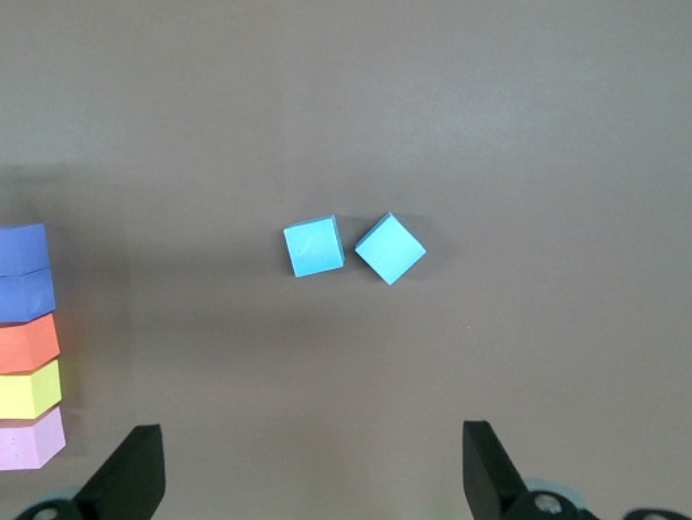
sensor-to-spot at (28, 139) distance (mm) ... 663
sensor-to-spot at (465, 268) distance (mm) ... 658
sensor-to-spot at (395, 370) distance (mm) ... 689
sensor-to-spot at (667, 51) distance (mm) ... 595
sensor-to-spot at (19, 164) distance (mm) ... 670
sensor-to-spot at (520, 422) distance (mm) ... 692
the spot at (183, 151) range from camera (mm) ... 653
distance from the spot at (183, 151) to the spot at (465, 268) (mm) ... 395
